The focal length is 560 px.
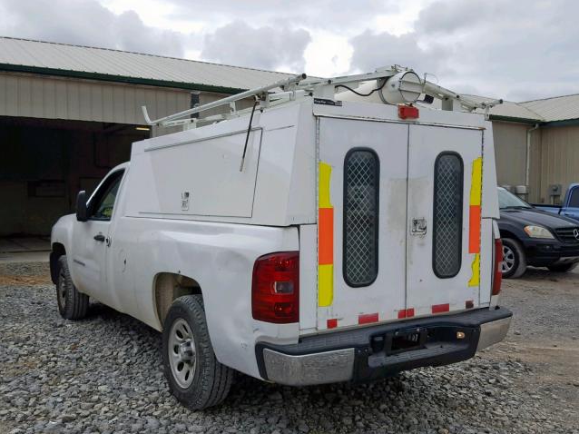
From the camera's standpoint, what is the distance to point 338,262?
352 cm

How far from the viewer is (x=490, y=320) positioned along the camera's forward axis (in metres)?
4.00

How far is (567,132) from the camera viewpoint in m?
19.8

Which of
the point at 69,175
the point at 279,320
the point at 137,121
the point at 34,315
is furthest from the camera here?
the point at 69,175

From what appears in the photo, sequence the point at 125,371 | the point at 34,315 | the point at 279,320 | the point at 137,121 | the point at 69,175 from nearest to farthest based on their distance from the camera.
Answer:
the point at 279,320 → the point at 125,371 → the point at 34,315 → the point at 137,121 → the point at 69,175

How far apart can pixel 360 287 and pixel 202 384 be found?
4.15ft

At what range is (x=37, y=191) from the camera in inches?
777

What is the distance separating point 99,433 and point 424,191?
107 inches

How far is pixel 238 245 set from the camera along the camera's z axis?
3494mm

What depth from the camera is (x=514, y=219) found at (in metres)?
9.89

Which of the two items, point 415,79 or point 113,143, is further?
point 113,143

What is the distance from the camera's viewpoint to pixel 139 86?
1276 centimetres

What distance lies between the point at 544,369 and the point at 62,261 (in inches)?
210

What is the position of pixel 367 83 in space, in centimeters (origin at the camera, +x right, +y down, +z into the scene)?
(54, -92, 389)

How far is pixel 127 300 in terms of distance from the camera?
5004mm

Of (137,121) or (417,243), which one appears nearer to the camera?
(417,243)

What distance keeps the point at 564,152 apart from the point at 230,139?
19.0 metres

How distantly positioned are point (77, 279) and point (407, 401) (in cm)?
377

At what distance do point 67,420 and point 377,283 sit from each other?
235 centimetres

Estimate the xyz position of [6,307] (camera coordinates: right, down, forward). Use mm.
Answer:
(-3697, 1181, 7371)

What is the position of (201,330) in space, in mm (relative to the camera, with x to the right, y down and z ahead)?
(-600, 766, 3820)

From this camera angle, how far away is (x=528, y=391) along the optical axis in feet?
15.1

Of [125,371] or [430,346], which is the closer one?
[430,346]
